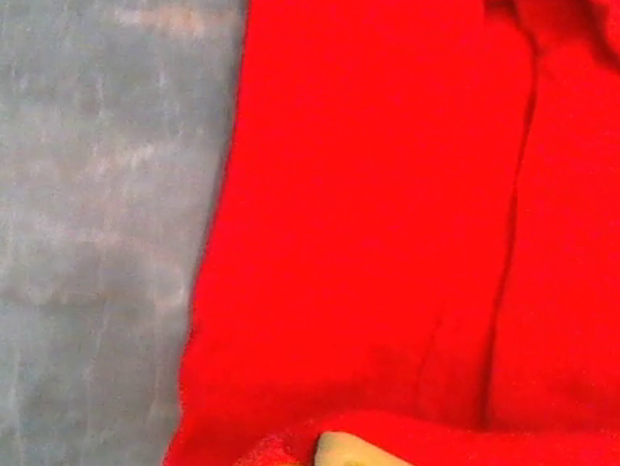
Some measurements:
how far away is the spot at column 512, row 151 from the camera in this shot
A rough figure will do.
About 27 centimeters
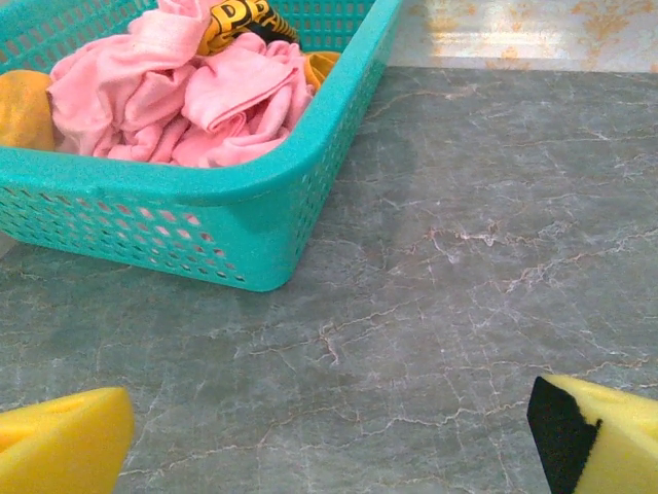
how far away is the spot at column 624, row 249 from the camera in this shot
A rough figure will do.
About 22 centimeters
